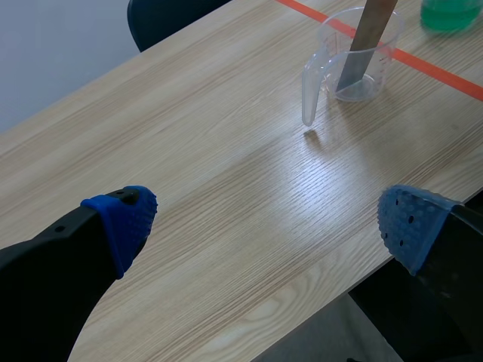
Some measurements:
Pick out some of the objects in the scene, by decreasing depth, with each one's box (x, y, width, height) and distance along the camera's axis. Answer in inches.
1. black chair: [128, 0, 101, 52]; 24.1 in
2. orange tape strip: [277, 0, 206, 101]; 15.1 in
3. clear plastic measuring cup: [302, 8, 102, 118]; 15.0 in

